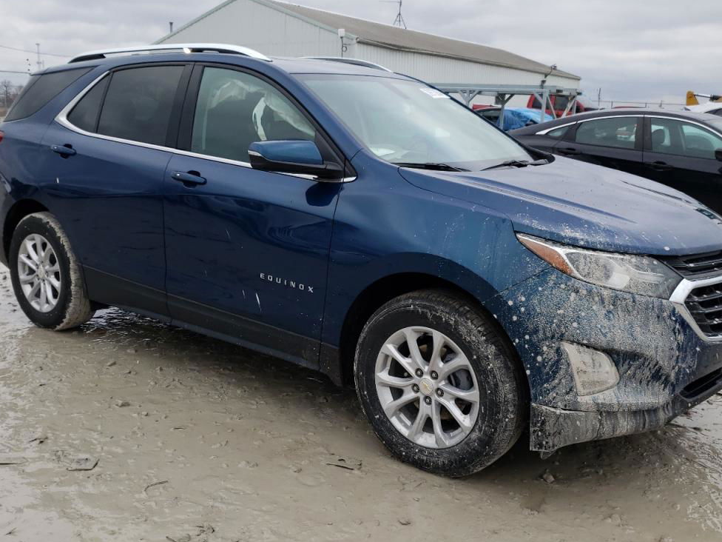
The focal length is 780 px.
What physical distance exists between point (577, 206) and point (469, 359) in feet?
2.55

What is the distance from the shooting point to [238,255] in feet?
12.6

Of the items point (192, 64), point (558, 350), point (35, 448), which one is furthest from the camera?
point (192, 64)

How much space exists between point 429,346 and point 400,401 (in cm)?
28

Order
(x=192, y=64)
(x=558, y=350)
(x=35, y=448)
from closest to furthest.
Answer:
(x=558, y=350) → (x=35, y=448) → (x=192, y=64)

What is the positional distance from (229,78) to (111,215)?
1.06 m

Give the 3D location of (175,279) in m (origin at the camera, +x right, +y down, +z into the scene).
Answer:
(-0.99, 0.04, 4.18)

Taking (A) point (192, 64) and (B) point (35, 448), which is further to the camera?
(A) point (192, 64)

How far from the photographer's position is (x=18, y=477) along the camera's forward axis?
3291mm

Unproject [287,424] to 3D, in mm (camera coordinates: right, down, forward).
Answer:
(-364, 761, 3884)

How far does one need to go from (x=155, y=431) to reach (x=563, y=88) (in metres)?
17.0

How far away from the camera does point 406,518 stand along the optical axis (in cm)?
304

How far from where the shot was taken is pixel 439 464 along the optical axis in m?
3.30

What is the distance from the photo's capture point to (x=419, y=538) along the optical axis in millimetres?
2917

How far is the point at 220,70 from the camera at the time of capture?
4.19 meters

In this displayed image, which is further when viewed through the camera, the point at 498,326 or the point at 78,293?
the point at 78,293

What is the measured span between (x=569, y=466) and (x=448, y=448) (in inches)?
25.9

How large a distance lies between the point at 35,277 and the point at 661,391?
12.8 ft

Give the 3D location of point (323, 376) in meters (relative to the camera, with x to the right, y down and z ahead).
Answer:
(-0.22, 0.61, 4.54)

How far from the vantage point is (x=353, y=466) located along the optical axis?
3.47 meters

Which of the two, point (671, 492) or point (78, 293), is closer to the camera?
point (671, 492)

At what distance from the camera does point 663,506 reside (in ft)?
10.5

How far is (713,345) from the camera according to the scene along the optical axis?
312 centimetres
